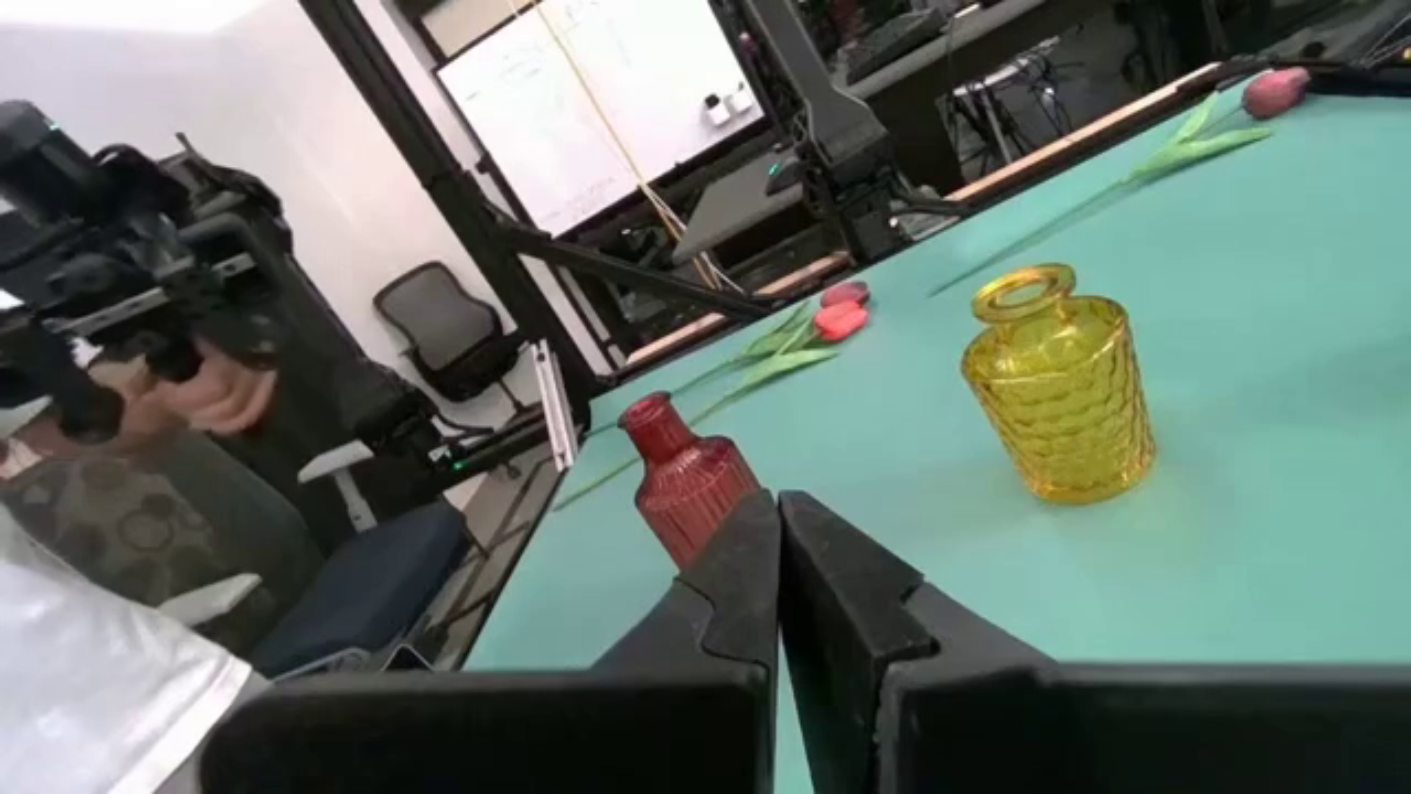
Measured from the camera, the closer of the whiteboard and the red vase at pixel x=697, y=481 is the red vase.
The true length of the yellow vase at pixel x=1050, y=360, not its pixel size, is 4 inches.
